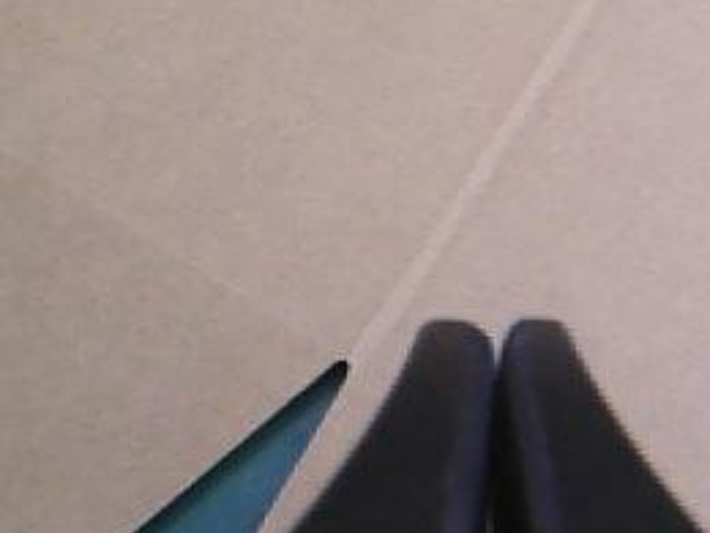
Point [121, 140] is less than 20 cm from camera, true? Nope
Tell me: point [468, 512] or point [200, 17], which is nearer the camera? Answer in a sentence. I'd say point [468, 512].
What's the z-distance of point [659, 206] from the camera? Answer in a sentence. Its depth is about 28.3 cm.
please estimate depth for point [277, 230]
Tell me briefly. Approximately 28.6 cm.
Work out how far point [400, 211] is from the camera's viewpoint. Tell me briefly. Looks like 28.6 cm.
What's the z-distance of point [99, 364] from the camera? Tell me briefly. Close to 28.0 cm.
